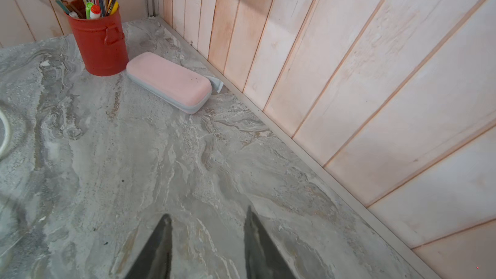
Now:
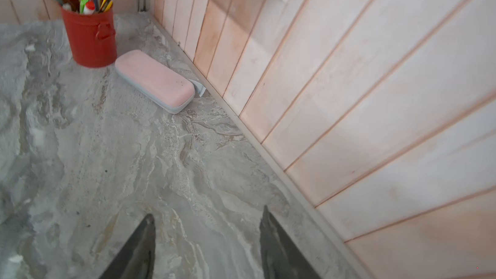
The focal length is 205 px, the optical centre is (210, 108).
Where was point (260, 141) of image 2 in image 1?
[291, 135]
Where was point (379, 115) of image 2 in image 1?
[449, 83]
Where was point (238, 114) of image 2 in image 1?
[262, 108]
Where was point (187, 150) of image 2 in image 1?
[209, 152]
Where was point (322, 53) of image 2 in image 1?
[359, 20]
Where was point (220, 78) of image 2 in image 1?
[238, 71]
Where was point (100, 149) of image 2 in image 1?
[116, 158]
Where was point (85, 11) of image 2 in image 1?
[91, 16]
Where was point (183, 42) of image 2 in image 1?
[195, 40]
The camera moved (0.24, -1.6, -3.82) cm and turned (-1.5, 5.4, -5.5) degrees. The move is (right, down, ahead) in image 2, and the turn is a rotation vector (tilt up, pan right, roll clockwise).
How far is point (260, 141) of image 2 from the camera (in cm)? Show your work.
Same point in image 1: (291, 135)
Lens distortion: small
Corrected for the turn = (291, 135) rotated by (1.5, -5.4, 5.5) degrees = (267, 135)
Shift in x = 267 - 260 = 7 px, too small to triangulate
Estimated depth ≈ 44.9 cm
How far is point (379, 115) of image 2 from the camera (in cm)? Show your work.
Same point in image 1: (449, 83)
Lens distortion: small
Corrected for the turn = (449, 83) rotated by (1.5, -5.4, 5.5) degrees = (410, 100)
Shift in x = 410 - 379 = 31 px
Pixels from centre = 410 - 210 = 200 px
Depth = (focal length · move right - pixels from centre · move ahead) / shift = (205 · 0.24 - 200 · (-3.82)) / 31 = (49.2 - (-764)) / 31 = 813.2 / 31 = 26.2 cm
